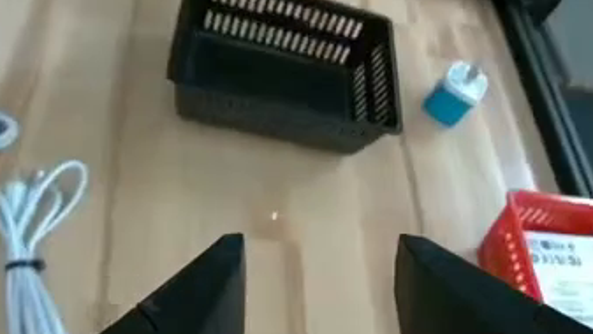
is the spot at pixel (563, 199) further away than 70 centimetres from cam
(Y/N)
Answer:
N
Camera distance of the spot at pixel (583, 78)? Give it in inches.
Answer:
That's 82.7 inches.
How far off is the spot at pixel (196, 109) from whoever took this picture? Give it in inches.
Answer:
It's roughly 14.7 inches from the lens.
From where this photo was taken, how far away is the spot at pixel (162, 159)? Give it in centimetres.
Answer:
36.7 centimetres, roughly.
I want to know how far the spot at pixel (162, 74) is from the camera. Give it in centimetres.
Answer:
Approximately 40.2 centimetres.
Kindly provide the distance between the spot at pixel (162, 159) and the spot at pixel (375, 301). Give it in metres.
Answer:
It comes to 0.163 metres.
